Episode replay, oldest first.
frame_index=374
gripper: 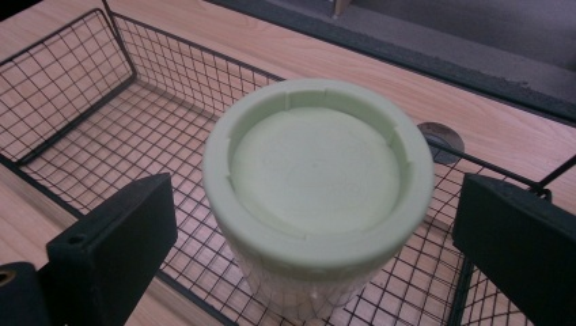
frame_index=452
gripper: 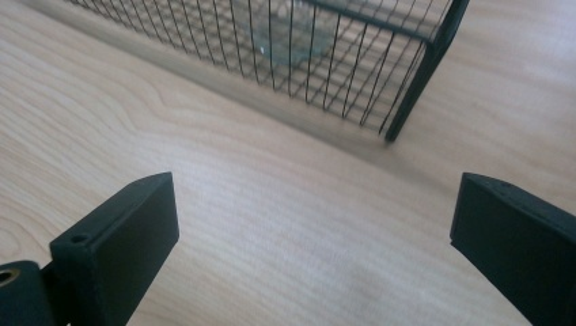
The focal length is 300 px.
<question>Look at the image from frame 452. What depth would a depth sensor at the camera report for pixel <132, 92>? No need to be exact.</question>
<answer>Around 22 cm.</answer>
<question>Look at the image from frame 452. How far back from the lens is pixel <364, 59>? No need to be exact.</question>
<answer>Roughly 23 cm from the viewpoint.</answer>
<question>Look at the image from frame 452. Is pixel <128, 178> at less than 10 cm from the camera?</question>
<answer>No.</answer>
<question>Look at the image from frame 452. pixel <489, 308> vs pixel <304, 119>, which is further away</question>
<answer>Pixel <304, 119> is farther.</answer>
